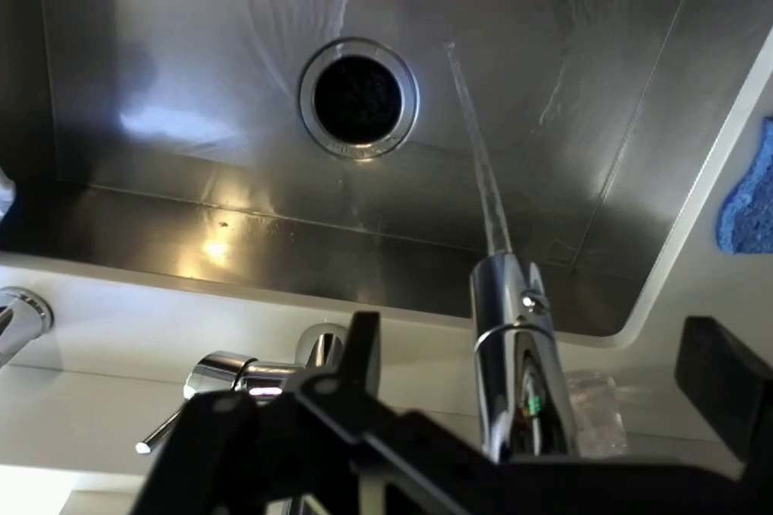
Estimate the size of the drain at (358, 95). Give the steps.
Physical size ≈ 11.5 cm
Edge pixels: (346, 157), (370, 41)
Size in pixels = √((370 - 346)² + (157 - 41)²) = 118 px
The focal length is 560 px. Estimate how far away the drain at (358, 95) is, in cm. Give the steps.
Distance from the camera = focal length · physical size / size in pixels = 560 · 11.5 / 118 = 54.6 cm
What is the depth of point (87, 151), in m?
0.558
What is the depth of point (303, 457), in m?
0.115
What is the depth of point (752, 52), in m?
0.420
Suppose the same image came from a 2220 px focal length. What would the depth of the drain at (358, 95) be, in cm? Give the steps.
Distance from the camera = focal length · physical size / size in pixels = 2220 · 11.5 / 118 = 216.4 cm
